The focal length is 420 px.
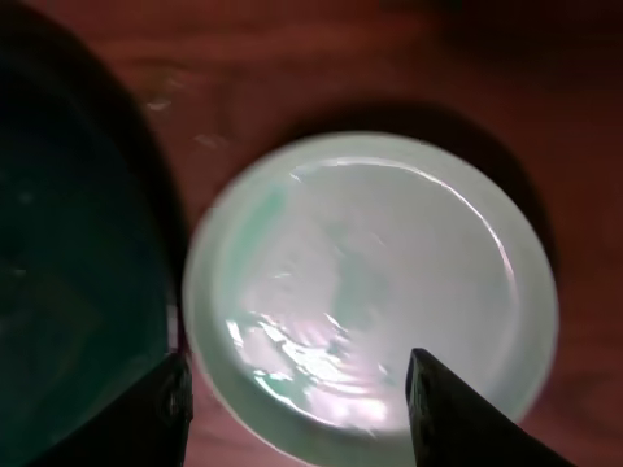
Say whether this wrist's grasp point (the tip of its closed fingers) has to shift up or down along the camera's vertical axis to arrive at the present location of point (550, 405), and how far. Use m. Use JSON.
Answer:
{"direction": "down", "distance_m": 0.061}

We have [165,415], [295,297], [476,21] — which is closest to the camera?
[165,415]

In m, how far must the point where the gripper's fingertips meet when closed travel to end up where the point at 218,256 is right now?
0.153

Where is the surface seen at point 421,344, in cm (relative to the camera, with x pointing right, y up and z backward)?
(6.1, -6.2, -24.0)

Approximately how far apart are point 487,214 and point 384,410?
0.130 meters

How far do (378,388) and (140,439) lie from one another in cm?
20.7

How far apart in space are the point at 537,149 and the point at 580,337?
10.2 centimetres

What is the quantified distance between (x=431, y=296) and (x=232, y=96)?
0.156 meters

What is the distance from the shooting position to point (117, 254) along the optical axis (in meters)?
0.263

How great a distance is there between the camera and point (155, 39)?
0.236m

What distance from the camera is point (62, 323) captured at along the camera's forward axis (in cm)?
28.2

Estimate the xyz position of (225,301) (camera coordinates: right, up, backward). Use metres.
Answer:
(-0.052, -0.041, -0.253)

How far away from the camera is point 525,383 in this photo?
0.224m

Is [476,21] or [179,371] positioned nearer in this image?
[179,371]

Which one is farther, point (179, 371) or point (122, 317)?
point (122, 317)

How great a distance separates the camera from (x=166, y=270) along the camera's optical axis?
10.11 inches

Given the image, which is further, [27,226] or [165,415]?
[27,226]

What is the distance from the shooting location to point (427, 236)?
224mm

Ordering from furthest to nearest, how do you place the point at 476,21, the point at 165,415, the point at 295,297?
1. the point at 295,297
2. the point at 476,21
3. the point at 165,415

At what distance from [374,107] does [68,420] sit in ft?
0.992

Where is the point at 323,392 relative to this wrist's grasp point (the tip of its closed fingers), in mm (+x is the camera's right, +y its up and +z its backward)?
(12, -63, -163)

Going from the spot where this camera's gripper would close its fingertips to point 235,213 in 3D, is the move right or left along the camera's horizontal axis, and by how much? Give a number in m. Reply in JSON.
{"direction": "left", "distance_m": 0.036}

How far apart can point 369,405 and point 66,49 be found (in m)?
0.282

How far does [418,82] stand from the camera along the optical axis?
0.216 meters

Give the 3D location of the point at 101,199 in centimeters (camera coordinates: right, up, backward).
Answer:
(-13.1, 2.1, -25.7)

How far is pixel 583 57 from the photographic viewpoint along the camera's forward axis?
202 millimetres

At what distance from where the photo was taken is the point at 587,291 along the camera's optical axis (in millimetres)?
222
